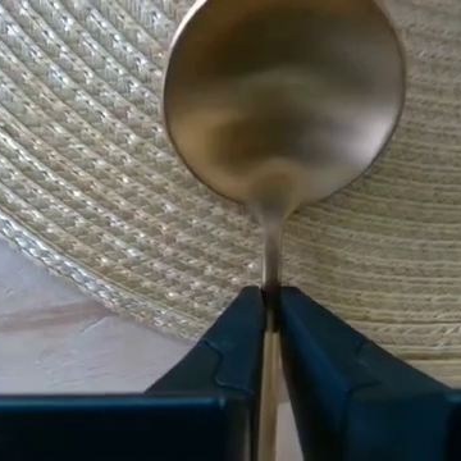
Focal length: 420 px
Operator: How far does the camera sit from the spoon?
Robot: The camera is 9.5 cm from the spoon.
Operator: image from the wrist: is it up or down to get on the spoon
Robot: Move up in the image.
